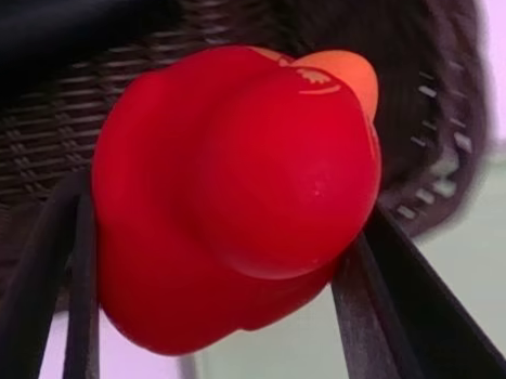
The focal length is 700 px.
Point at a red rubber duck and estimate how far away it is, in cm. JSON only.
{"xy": [238, 146], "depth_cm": 9.7}
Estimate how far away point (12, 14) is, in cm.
24.9
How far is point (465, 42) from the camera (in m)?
0.187
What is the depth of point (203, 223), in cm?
10.7
